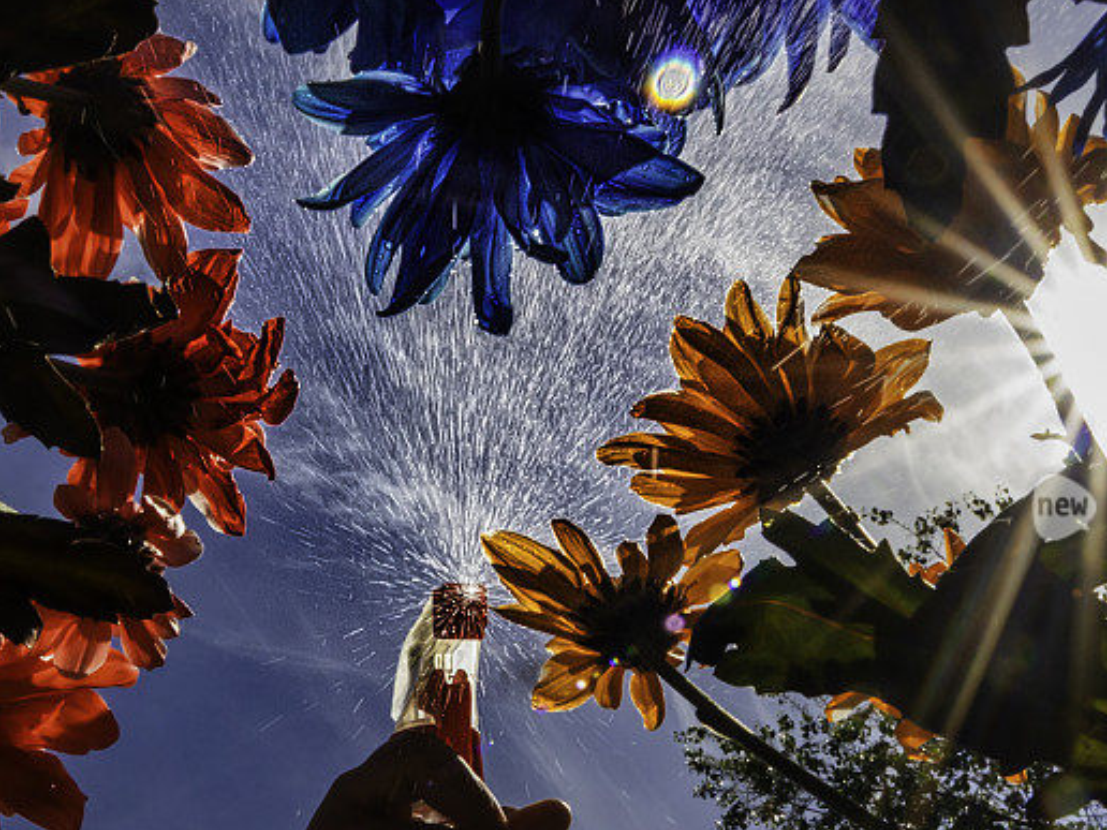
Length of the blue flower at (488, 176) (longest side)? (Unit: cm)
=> 9.9 cm.
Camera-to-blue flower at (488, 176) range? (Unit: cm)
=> 33.0 cm.
